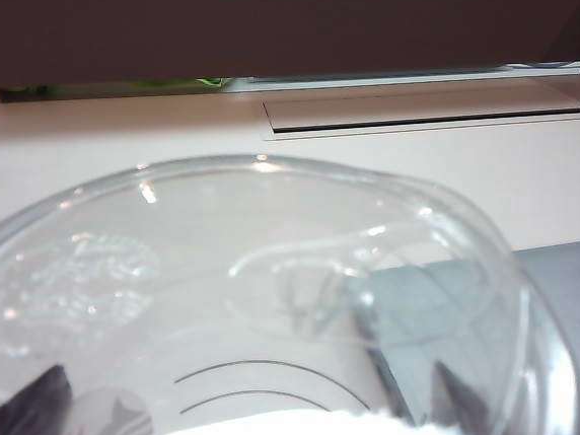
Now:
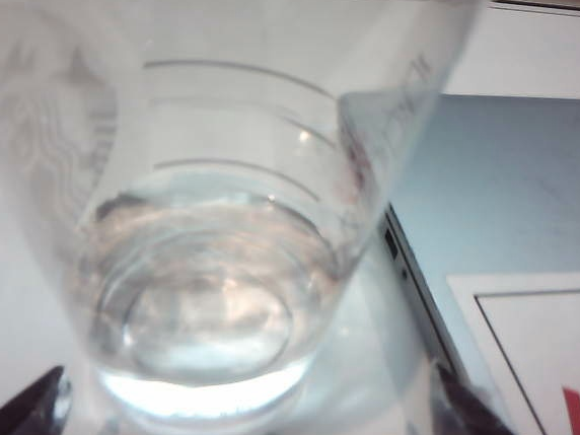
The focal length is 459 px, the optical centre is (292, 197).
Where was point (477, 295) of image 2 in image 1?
out of view
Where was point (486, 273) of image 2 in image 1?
out of view
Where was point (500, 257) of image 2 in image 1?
out of view
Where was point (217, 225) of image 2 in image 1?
out of view
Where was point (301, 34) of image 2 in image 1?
[298, 194]
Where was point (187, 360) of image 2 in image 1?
out of view
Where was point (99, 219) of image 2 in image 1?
out of view
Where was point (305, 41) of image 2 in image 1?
[303, 201]
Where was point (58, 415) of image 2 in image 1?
on the gripper
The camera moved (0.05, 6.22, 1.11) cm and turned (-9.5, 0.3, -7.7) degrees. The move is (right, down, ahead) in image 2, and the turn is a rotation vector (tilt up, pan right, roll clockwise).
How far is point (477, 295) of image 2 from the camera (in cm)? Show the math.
In image 1: out of view, so can't triangulate
Depth: about 15.1 cm
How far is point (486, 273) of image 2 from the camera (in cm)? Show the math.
In image 1: out of view, so can't triangulate
Depth: about 15.9 cm
